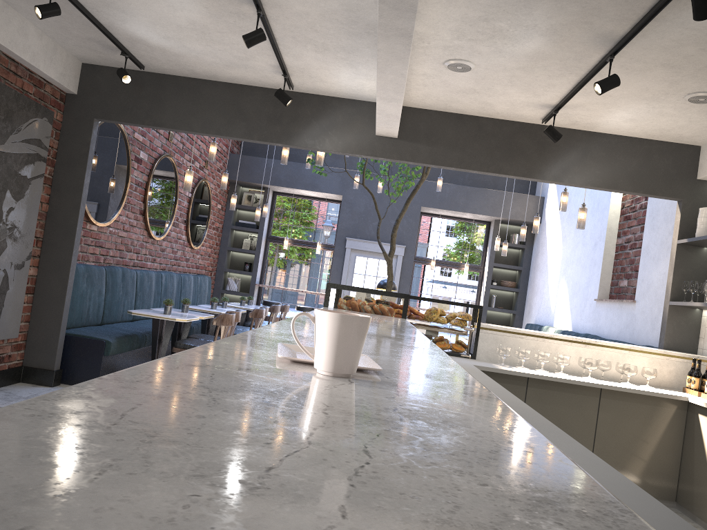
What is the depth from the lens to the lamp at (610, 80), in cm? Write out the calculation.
Opposite edges: (613, 58), (594, 90)
True size across the view ~ 23.0 cm
Size in pixels = sqrt((613 - 594)**2 + (90 - 58)**2) = 37 px
Focal length ~ 610 px
Distance = focal length * true size / size in pixels = 610 * 23.0 / 37 = 379.2 cm
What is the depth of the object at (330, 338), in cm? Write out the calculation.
Opposite edges: (277, 355), (371, 359)
True size across the view ~ 16.2 cm
Size in pixels = sqrt((371 - 277)**2 + (359 - 355)**2) = 94 px
Distance = focal length * true size / size in pixels = 610 * 16.2 / 94 = 105.1 cm
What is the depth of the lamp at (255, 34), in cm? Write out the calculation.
Opposite edges: (257, 11), (265, 40)
True size across the view ~ 19.3 cm
Size in pixels = sqrt((265 - 257)**2 + (40 - 11)**2) = 30 px
Distance = focal length * true size / size in pixels = 610 * 19.3 / 30 = 392.4 cm
